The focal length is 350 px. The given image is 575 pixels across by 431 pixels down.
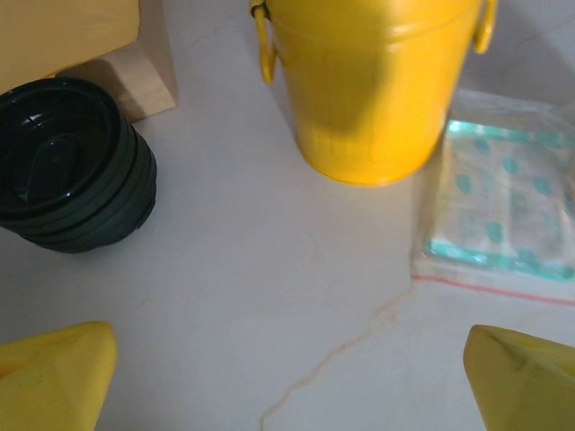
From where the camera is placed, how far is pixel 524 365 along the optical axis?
72 millimetres

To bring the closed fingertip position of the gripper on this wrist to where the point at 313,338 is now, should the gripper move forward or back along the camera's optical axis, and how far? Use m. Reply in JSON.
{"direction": "forward", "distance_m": 0.080}

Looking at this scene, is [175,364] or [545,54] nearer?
[175,364]

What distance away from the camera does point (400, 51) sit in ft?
0.431

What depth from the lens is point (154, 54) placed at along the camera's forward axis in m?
0.249

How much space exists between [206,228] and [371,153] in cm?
10.6

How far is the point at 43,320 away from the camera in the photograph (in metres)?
0.204

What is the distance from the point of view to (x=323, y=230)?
0.659 feet

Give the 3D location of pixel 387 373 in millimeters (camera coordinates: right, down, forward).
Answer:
(47, 73, 161)

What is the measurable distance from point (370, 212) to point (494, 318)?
8.0cm

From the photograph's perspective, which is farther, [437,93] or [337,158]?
[337,158]

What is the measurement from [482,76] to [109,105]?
0.235m

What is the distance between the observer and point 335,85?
15.1cm

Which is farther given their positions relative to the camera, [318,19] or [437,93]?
[437,93]

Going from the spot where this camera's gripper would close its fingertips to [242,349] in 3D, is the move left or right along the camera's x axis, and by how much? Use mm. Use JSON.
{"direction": "left", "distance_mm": 23}

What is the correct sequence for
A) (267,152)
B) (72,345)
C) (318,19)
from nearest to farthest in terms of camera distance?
(72,345) < (318,19) < (267,152)

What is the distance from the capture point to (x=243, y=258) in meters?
0.202

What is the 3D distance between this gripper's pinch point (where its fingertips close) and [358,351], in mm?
87

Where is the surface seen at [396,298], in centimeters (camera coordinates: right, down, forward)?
(5.5, 4.2, 17.6)

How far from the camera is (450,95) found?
17.8cm

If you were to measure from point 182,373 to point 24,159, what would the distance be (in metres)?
0.147

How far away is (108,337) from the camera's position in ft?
0.301

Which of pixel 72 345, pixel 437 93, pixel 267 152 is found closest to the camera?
pixel 72 345

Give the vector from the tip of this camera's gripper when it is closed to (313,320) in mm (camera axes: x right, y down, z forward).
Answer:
(12, 19, 84)

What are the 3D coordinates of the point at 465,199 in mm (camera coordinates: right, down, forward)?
(97, -9, 190)

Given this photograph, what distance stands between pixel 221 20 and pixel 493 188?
0.268 meters

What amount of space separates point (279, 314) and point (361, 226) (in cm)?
6.6
